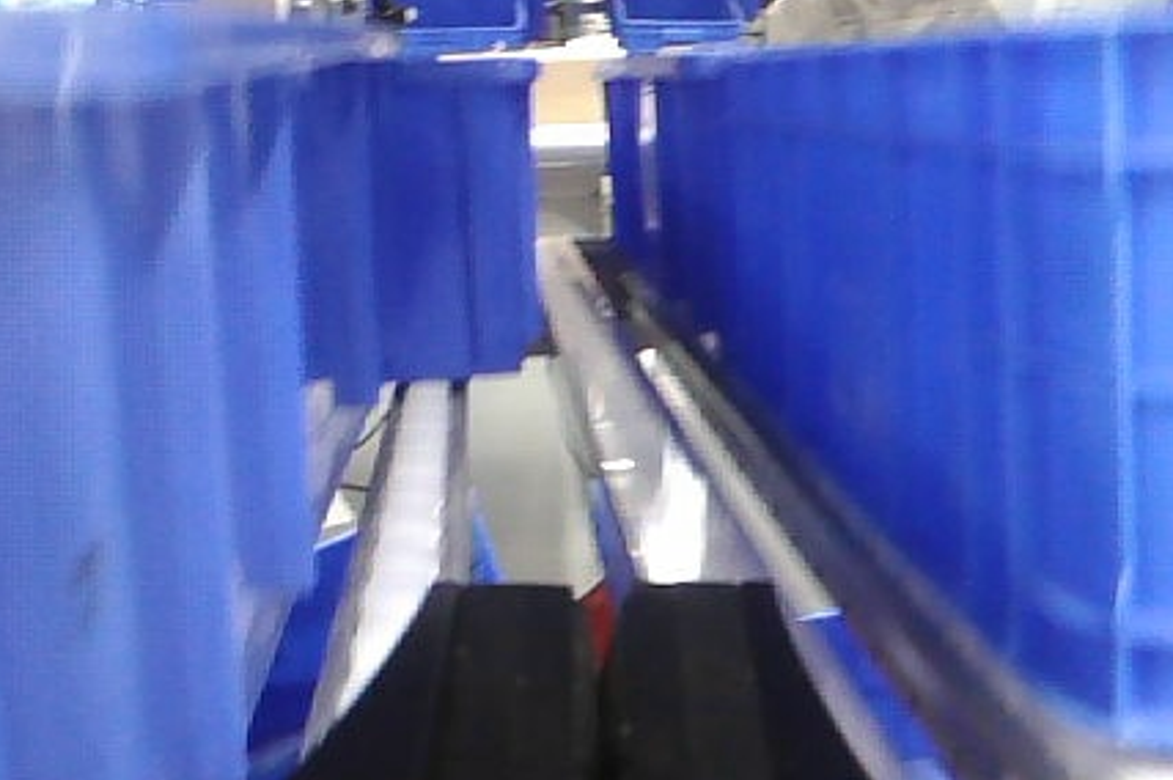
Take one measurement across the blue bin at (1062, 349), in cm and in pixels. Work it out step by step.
Physical size ≈ 15.7 cm
Endpoints: (1045, 30), (1083, 719)
Apparent size = √((1083 − 1045)² + (719 − 30)²) = 690 px
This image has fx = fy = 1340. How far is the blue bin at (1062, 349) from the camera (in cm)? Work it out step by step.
Distance from the camera = focal length × physical size ÷ apparent size = 1340 × 15.7 ÷ 690 = 30.5 cm
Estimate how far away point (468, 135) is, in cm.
69.8
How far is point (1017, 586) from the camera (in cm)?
33.9
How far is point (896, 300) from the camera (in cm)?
42.1
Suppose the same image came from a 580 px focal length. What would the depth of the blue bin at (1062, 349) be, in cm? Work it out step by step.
Distance from the camera = focal length × physical size ÷ apparent size = 580 × 15.7 ÷ 690 = 13.2 cm
